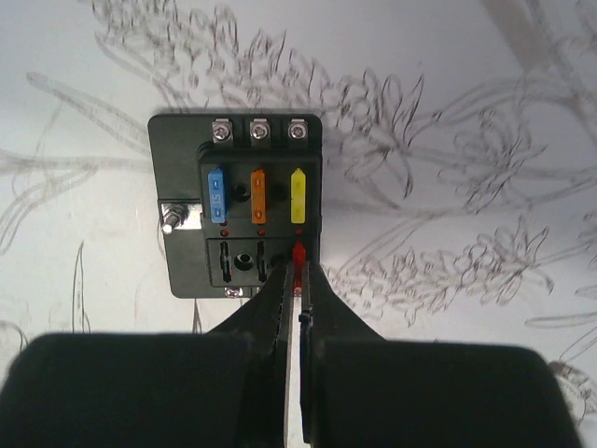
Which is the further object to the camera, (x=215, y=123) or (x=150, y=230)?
(x=150, y=230)

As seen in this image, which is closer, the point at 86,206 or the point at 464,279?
the point at 86,206

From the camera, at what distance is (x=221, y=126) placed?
14.5cm

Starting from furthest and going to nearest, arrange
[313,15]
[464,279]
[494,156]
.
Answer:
1. [464,279]
2. [494,156]
3. [313,15]

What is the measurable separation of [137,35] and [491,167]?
0.516 feet

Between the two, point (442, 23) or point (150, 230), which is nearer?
point (442, 23)

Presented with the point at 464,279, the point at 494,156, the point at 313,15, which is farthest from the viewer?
the point at 464,279

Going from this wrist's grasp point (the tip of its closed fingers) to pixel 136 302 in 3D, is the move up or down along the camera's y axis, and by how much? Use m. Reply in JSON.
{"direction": "down", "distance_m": 0.021}

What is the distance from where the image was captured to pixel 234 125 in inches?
5.83

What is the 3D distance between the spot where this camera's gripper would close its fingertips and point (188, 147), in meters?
0.065

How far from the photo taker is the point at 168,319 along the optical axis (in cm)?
18.7

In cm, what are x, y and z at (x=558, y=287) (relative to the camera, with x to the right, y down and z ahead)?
(13.4, 3.2, 18.9)

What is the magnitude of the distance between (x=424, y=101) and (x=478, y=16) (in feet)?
0.118

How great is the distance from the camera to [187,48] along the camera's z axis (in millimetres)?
142

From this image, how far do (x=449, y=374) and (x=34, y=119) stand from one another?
179 millimetres

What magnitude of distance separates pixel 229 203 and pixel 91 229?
71 millimetres

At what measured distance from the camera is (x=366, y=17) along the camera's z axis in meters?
0.140

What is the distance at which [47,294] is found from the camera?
179 millimetres

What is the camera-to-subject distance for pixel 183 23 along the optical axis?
5.45 inches

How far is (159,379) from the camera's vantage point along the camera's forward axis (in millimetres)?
32

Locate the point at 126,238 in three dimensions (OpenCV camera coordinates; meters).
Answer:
(-0.082, 0.006, 0.170)

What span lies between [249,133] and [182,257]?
0.064 meters

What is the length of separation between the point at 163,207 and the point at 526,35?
0.165 meters

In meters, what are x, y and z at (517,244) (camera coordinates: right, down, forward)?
(0.106, 0.009, 0.179)

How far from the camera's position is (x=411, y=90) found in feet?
0.493

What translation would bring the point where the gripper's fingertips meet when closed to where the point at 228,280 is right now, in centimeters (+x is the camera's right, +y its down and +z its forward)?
(-2.7, 0.6, 1.5)

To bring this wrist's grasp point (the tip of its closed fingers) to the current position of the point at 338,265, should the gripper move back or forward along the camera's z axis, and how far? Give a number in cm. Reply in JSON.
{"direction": "forward", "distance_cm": 3.0}
